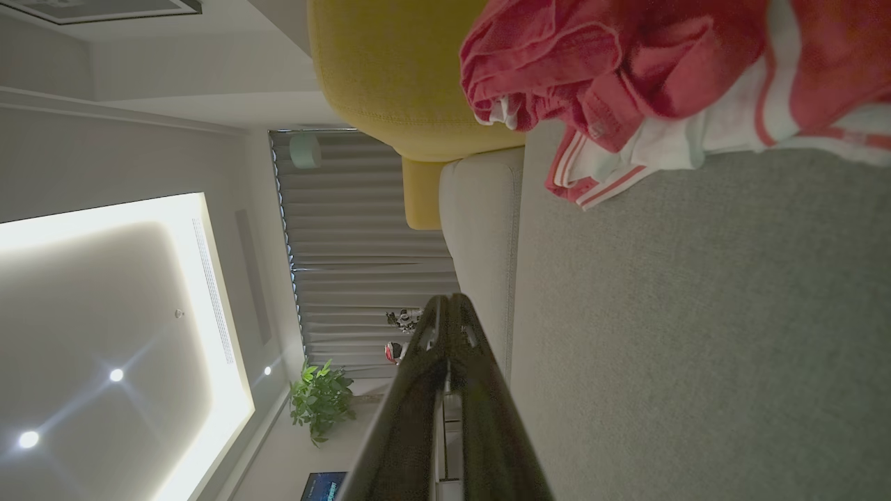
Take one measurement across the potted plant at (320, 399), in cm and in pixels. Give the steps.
True size ~ 73.4 cm
Edges: (293, 421), (348, 378)
Size in the image = sqrt((348 - 293)**2 + (421 - 378)**2) = 70 px
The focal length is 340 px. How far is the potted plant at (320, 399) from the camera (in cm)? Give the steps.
Depth = focal length * true size / size in the image = 340 * 73.4 / 70 = 356.5 cm
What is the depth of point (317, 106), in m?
2.150
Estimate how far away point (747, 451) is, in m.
0.129
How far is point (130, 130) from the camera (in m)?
2.197
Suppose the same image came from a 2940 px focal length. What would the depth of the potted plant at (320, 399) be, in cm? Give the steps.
Depth = focal length * true size / size in the image = 2940 * 73.4 / 70 = 3082.8 cm
